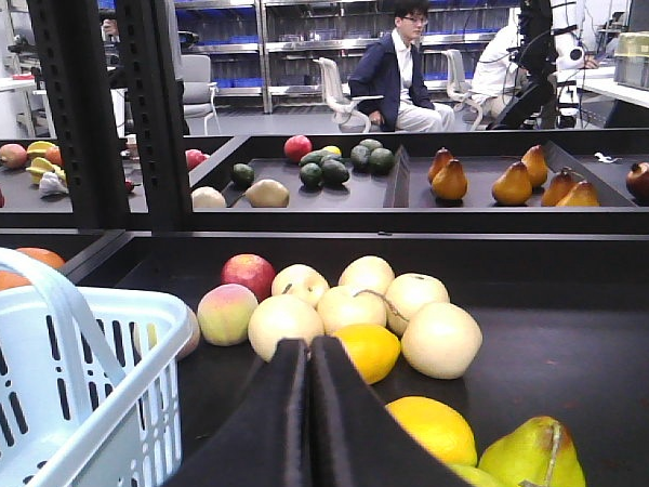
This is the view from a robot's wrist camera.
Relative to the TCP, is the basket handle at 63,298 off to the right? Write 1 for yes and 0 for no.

0

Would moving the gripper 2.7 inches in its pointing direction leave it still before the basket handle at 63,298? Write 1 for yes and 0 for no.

1

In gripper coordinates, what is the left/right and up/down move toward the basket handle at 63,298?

5.1 inches left; 2.5 inches down

